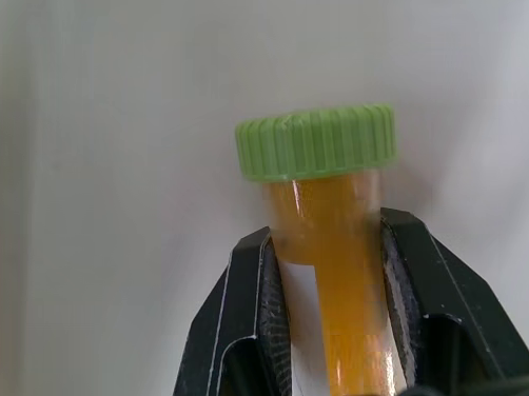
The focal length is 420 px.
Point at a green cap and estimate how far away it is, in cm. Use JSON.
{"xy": [311, 143], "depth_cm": 7.7}
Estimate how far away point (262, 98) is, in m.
0.097
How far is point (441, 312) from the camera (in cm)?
6.5
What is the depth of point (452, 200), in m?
0.104
